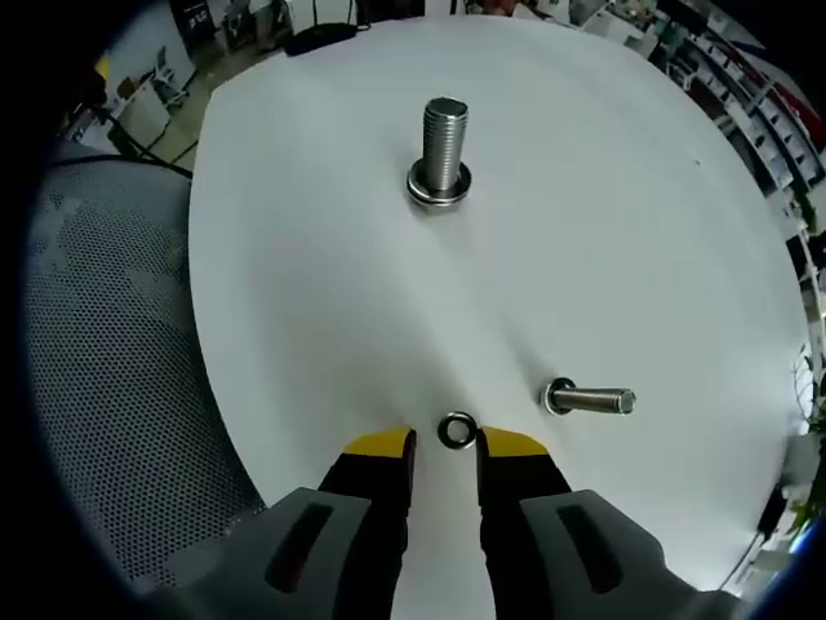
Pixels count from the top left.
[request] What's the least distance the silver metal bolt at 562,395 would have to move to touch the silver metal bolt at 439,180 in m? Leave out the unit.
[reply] 0.105
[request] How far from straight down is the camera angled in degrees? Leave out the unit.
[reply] 15
